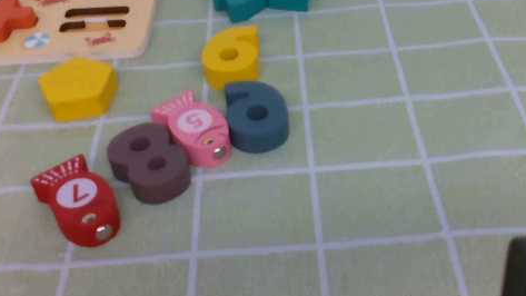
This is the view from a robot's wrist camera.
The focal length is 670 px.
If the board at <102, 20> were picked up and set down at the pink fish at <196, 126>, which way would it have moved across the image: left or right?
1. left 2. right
2
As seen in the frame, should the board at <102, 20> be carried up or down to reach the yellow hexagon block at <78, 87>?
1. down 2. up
1
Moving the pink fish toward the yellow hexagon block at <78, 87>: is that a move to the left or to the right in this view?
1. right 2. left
2
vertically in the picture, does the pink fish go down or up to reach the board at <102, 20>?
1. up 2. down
1
